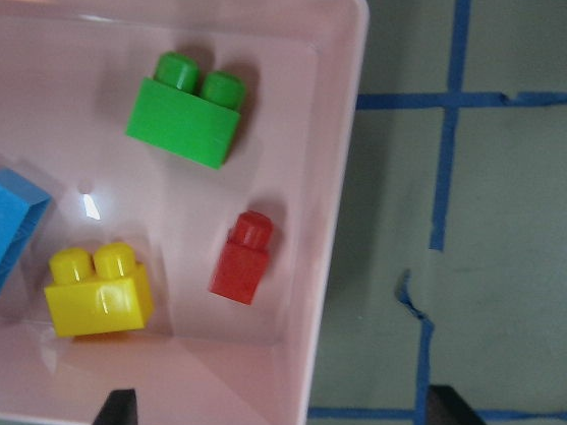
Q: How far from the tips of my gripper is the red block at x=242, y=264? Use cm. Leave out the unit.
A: 15.7
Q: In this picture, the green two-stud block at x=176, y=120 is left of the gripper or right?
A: left
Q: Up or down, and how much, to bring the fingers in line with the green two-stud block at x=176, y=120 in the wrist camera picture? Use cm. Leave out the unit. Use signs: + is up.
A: 11.2
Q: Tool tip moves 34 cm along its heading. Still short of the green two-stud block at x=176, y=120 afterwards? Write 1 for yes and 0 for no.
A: 0
